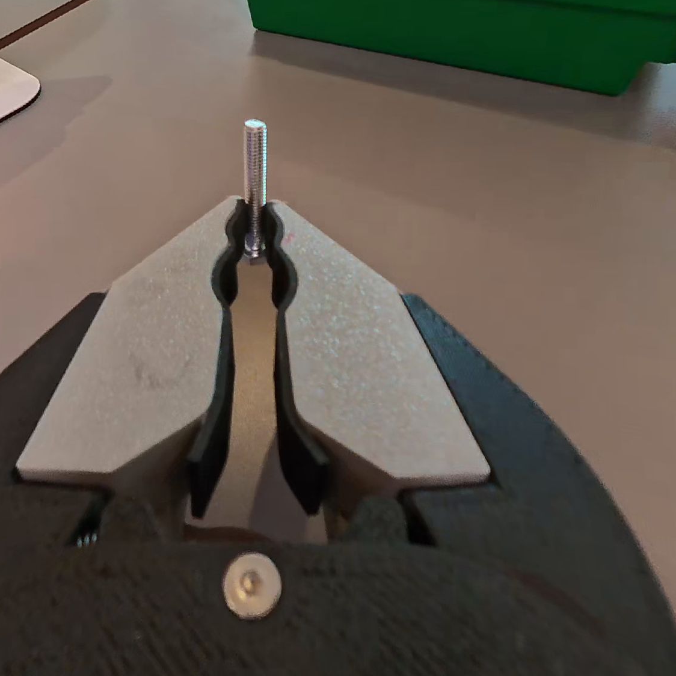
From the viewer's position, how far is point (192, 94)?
1.006 feet

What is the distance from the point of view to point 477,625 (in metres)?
0.056

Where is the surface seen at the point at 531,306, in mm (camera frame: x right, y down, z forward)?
(78, -18, 221)

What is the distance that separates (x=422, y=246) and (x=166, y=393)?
183mm

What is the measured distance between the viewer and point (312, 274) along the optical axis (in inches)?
3.97

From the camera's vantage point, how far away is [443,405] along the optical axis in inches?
3.17

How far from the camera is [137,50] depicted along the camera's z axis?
34.0cm

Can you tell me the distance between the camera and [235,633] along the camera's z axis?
52mm

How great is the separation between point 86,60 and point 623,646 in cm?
44.3

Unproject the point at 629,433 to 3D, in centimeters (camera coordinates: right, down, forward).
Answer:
(9.6, 2.7, 19.6)

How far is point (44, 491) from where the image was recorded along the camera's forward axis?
61 millimetres

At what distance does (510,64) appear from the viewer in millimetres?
299

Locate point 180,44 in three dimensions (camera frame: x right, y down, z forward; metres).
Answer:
(-0.129, -0.243, 0.344)

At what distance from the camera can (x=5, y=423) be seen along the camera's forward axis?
0.066m
